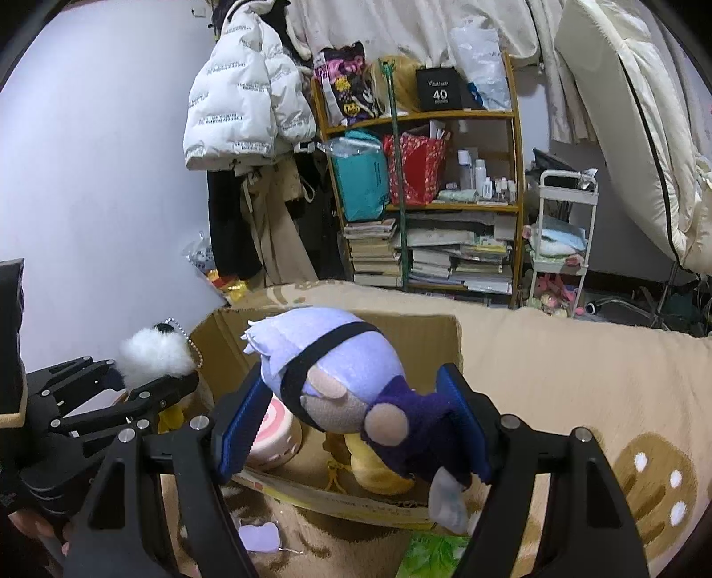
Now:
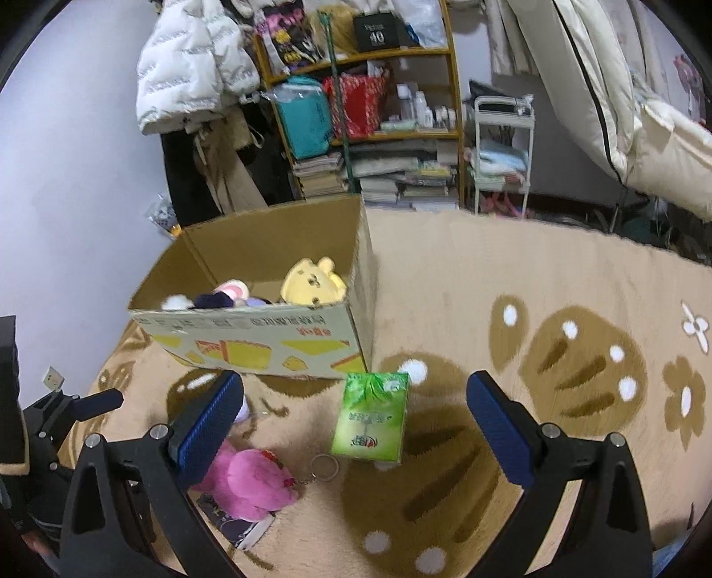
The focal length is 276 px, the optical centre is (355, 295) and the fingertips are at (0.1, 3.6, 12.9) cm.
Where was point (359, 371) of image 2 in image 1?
[426, 532]
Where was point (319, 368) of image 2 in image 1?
[377, 522]
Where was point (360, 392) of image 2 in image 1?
[425, 558]
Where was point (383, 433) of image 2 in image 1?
out of view
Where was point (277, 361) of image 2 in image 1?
[326, 510]
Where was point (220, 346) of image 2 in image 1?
[255, 482]
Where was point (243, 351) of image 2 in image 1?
[284, 495]
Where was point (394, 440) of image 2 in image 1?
out of view
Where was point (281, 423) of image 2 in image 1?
[319, 564]
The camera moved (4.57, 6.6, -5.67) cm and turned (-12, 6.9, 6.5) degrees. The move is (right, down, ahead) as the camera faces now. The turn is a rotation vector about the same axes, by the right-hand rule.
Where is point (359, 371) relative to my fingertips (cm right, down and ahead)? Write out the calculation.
In image 1: (426, 532)
Lens distortion: too large to triangulate
Depth by eye ≈ 24.2 cm
Right of the camera = (x − centre x) × depth ÷ focal length = (359 − 355) × 24.2 ÷ 276 = 0.4 cm
Down from the camera = (y − centre y) × depth ÷ focal length = (371 − 295) × 24.2 ÷ 276 = 6.7 cm
Offset = (right, down, depth) − fingertips = (0.4, 6.7, 24.2) − (0.1, 3.6, 12.9) = (0.3, 3.1, 11.3) cm
Would the fingertips close on that exact spot? no
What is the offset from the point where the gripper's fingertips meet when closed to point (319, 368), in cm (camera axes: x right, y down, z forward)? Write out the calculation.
In image 1: (377, 522)
Lens distortion: too large to triangulate
Depth by eye ≈ 24.3 cm
Right of the camera ≈ -3.3 cm
Down from the camera ≈ 6.7 cm
Offset = (right, down, depth) − fingertips = (-3.3, 6.7, 24.3) − (0.1, 3.6, 12.9) = (-3.4, 3.1, 11.4) cm
Would the fingertips close on that exact spot? no
